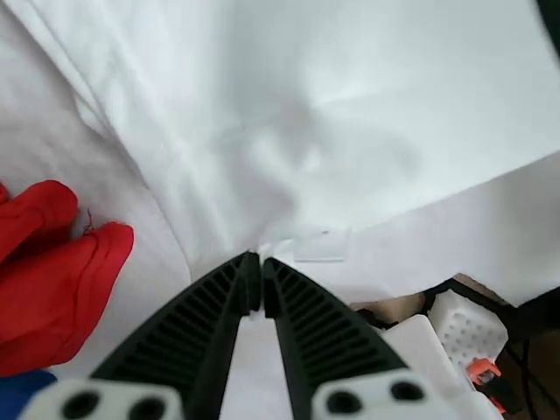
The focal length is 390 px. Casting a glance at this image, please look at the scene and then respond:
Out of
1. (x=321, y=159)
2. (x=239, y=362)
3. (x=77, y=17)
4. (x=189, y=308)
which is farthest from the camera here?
(x=239, y=362)

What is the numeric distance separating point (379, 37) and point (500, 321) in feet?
0.658

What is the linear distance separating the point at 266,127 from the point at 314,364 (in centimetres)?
11.0

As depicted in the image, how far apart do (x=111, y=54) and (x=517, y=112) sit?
0.177 meters

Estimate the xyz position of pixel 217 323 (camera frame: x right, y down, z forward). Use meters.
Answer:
(-0.015, 0.028, 0.097)

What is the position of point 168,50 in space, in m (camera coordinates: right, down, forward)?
(-0.042, -0.061, 0.151)

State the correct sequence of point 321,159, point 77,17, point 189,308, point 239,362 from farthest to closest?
1. point 239,362
2. point 321,159
3. point 77,17
4. point 189,308

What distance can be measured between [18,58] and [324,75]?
0.386 ft

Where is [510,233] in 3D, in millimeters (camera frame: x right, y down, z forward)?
(131, 13, 225)

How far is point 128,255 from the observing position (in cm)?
18.8

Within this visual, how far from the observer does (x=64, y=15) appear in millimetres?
138

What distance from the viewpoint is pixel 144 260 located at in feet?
0.679

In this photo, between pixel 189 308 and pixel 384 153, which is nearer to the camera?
pixel 189 308

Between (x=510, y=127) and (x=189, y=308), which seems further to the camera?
(x=510, y=127)

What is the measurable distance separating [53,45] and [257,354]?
20.4 centimetres

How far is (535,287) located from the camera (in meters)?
0.253

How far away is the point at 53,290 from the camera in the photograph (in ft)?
0.525

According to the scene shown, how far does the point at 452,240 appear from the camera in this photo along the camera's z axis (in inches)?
8.77

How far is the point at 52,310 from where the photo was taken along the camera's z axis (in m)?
0.161

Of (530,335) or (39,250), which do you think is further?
(530,335)

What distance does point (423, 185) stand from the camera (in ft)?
0.635

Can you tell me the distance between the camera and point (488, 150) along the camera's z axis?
192 millimetres

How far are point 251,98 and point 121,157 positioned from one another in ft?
0.207
